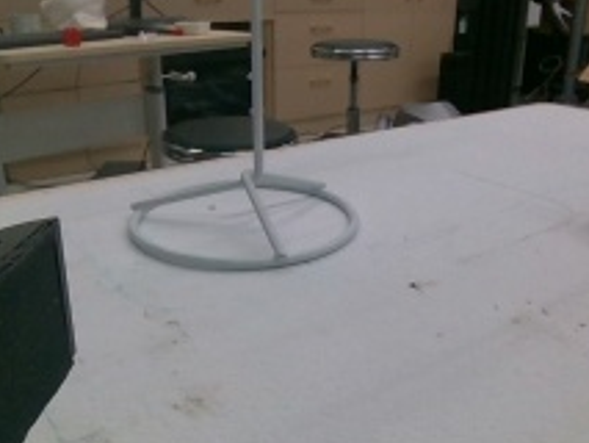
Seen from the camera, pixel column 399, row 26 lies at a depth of eleven feet.
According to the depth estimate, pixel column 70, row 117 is six feet from the camera.
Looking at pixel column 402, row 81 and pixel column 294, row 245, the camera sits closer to pixel column 294, row 245.
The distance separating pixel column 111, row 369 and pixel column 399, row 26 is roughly eleven feet.
